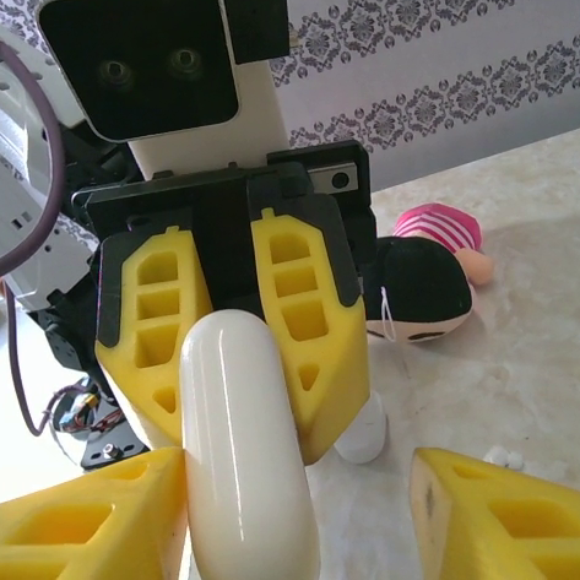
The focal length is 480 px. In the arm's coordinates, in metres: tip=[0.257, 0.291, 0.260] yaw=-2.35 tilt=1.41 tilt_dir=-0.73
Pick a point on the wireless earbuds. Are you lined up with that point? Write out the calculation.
Wireless earbuds: pixel (362, 439)
Going straight down, the gripper lands at: (302, 473)
Gap right in the image ≈ -0.022 m, ignoring height (the point only appears right of the landing spot because of the viewpoint)
Gap up in the image ≈ 0.178 m
Image right, in the arm's axes = (cos(yaw), sin(yaw)) = (cos(-2.35), sin(-2.35)) = (-0.703, -0.711)
Image up, in the arm's axes = (-sin(yaw), cos(yaw)) = (0.711, -0.703)
Move = gap right × image right + gap up × image up = -0.022 × (-0.703, -0.711) + 0.178 × (0.711, -0.703) = (0.142, -0.109) m
Target = tip + move = (0.257, 0.291) + (0.142, -0.109) = (0.399, 0.182) m
Length of the move = √(0.142² + (-0.109)²) = 0.179 m
Lined up (within 0.02 m)? 0.179 ≥ 0.02, so no
